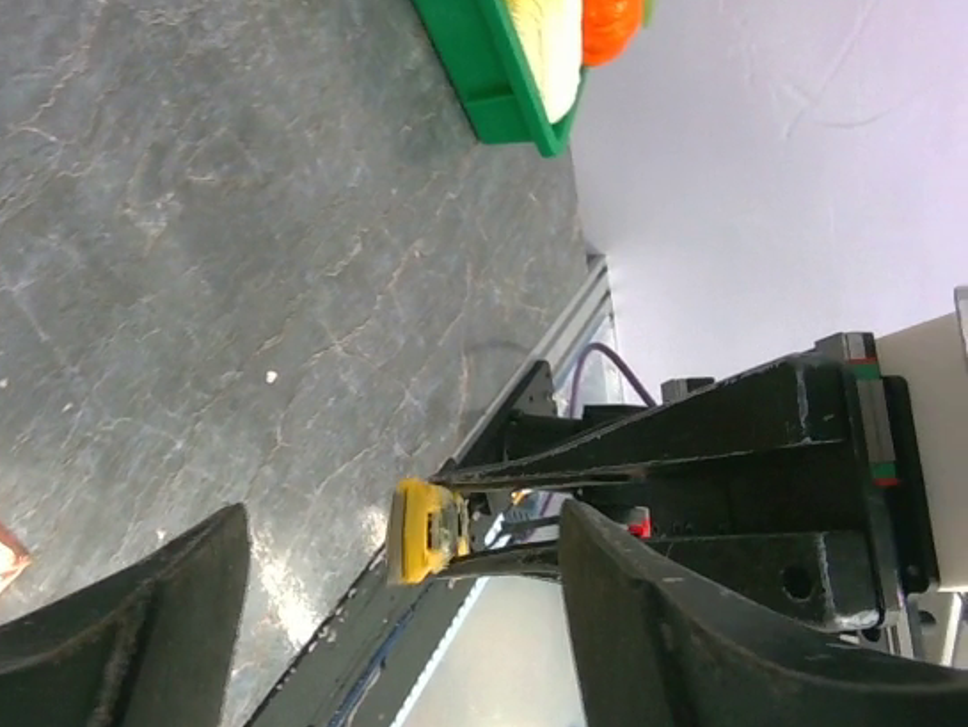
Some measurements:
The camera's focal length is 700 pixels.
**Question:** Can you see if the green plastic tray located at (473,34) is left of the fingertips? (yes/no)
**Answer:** no

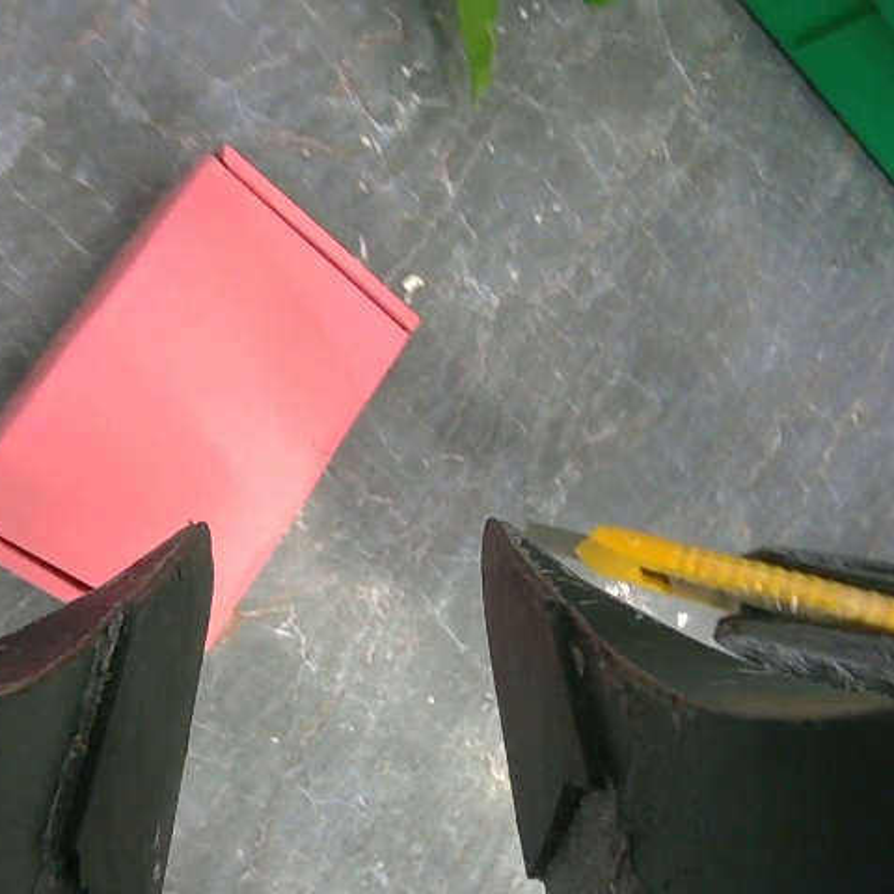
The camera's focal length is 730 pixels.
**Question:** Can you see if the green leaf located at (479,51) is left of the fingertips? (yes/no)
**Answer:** no

